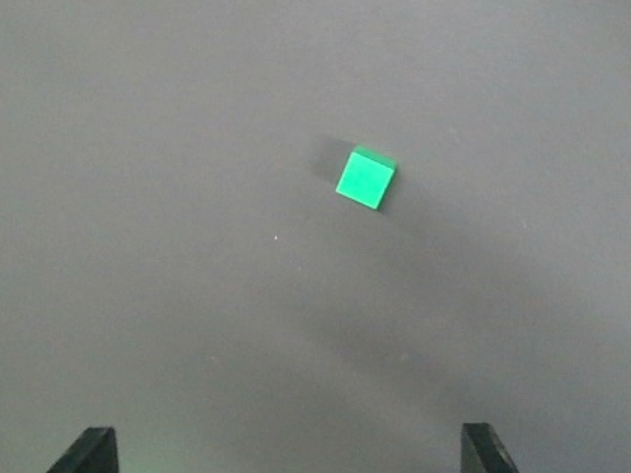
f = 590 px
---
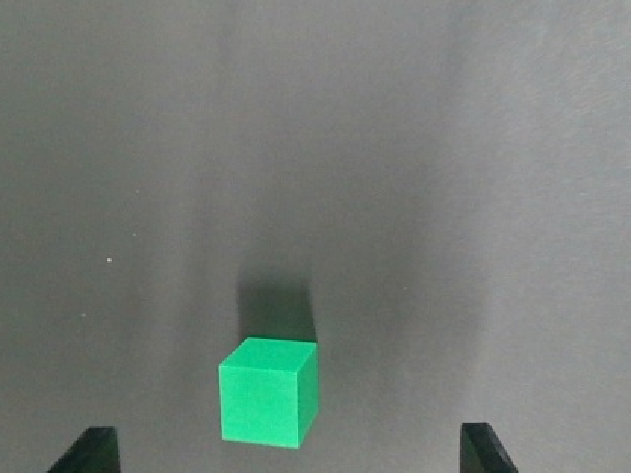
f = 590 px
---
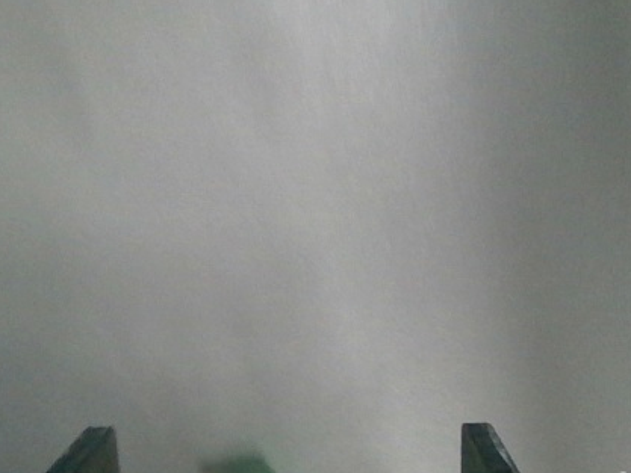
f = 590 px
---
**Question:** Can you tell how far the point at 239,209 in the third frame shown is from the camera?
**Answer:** Approximately 318 millimetres.

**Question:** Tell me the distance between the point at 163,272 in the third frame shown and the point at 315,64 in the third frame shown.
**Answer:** Approximately 138 millimetres.

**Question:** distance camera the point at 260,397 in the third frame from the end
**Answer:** Approximately 582 millimetres.

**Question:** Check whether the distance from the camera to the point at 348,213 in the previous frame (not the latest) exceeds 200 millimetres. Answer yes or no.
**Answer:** Yes.

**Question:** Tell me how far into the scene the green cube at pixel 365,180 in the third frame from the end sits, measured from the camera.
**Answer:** Approximately 462 millimetres.

